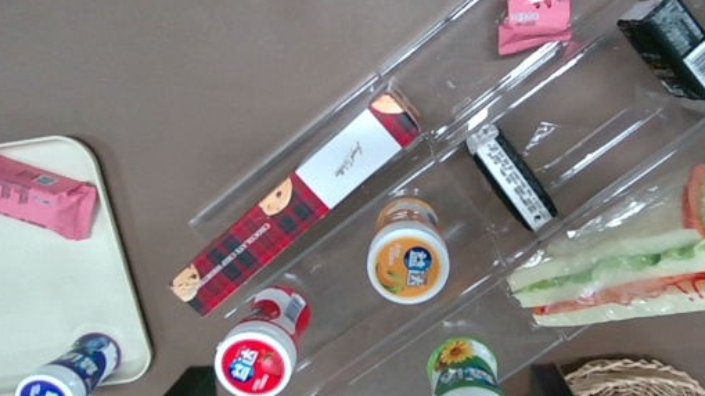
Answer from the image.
What is the distance that the fingertips are from the sandwich @ (x=662, y=254)? Answer in a sentence.
Distance from the claw tips to the sandwich @ (x=662, y=254) is estimated at 7.4 inches.
